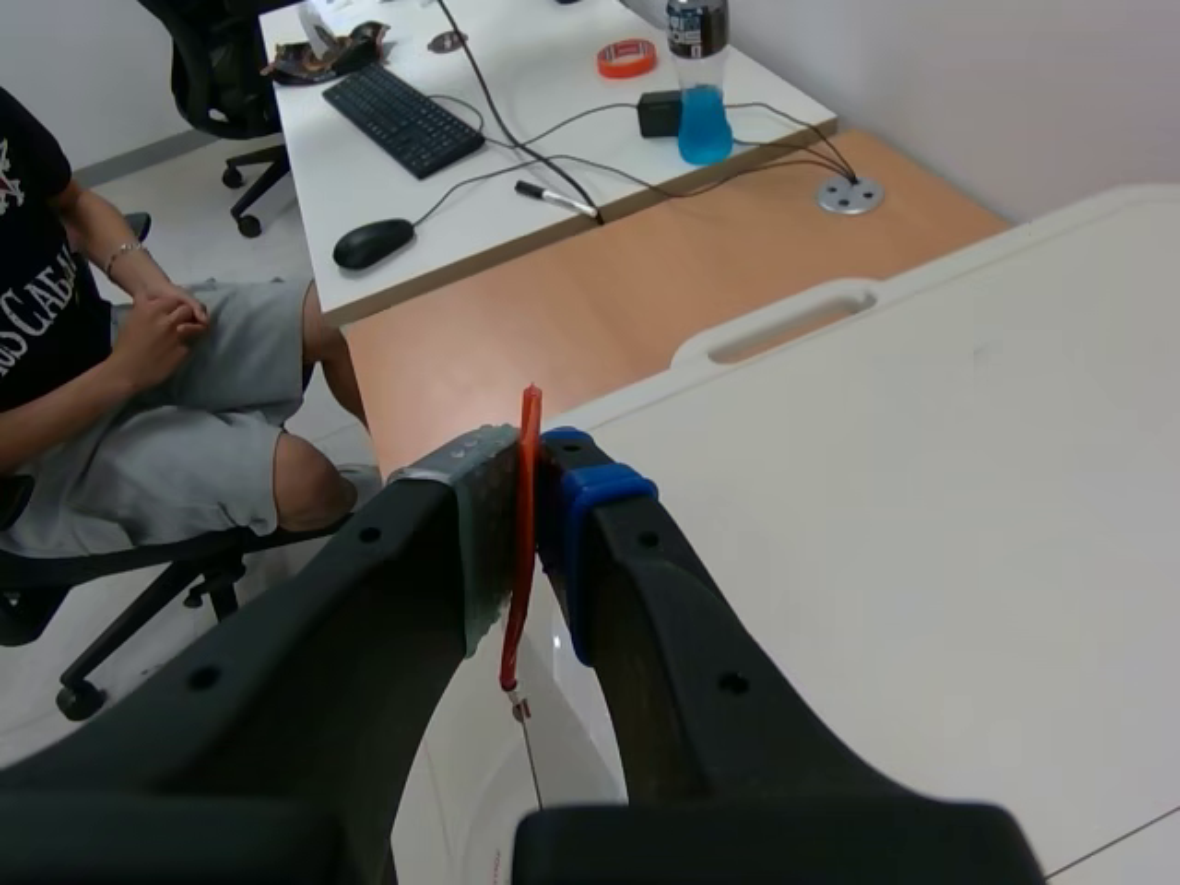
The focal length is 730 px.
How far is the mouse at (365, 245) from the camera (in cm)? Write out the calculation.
Physical size ≈ 10.3 cm
Endpoints: (336, 263), (408, 221)
Apparent size = √((408 - 336)² + (263 - 221)²) = 83 px
Distance = focal length × physical size / apparent size = 730 × 10.3 / 83 = 90.6 cm
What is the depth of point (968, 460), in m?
0.337
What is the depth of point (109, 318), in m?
1.086
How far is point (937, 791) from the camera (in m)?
0.255
